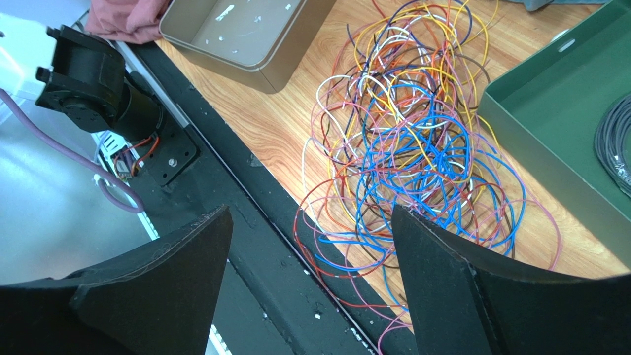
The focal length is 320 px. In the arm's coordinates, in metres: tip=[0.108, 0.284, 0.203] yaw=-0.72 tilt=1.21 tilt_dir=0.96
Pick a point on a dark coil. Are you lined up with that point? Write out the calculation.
Dark coil: pixel (614, 140)
Going straight down, the gripper lands at: (362, 246)
Error right in the image ~ 0.224 m
Error up in the image ~ 0.084 m
Image right, in the arm's axes = (cos(yaw), sin(yaw)) = (cos(-0.72), sin(-0.72)) = (0.752, -0.659)
Image up, in the arm's axes = (-sin(yaw), cos(yaw)) = (0.659, 0.752)
Move = error right * image right + error up * image up = 0.224 * (0.752, -0.659) + 0.084 * (0.659, 0.752) = (0.224, -0.084) m
Goal = tip + move = (0.108, 0.284) + (0.224, -0.084) = (0.332, 0.200) m
Length of the move = sqrt(0.224**2 + (-0.084)**2) = 0.239 m
Lined up (within 0.02 m)? 0.239 >= 0.02, so no
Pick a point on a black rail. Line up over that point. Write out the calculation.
Black rail: pixel (244, 222)
Going straight down, the gripper lands at: (362, 246)
Error right in the image ~ -0.138 m
Error up in the image ~ 0.035 m
Image right, in the arm's axes = (cos(yaw), sin(yaw)) = (cos(-0.72), sin(-0.72)) = (0.752, -0.659)
Image up, in the arm's axes = (-sin(yaw), cos(yaw)) = (0.659, 0.752)
Move = error right * image right + error up * image up = -0.138 * (0.752, -0.659) + 0.035 * (0.659, 0.752) = (-0.081, 0.117) m
Goal = tip + move = (0.108, 0.284) + (-0.081, 0.117) = (0.027, 0.401) m
Length of the move = sqrt((-0.081)**2 + 0.117**2) = 0.142 m
Lined up before moving (within 0.02 m)? 0.142 >= 0.02, so no
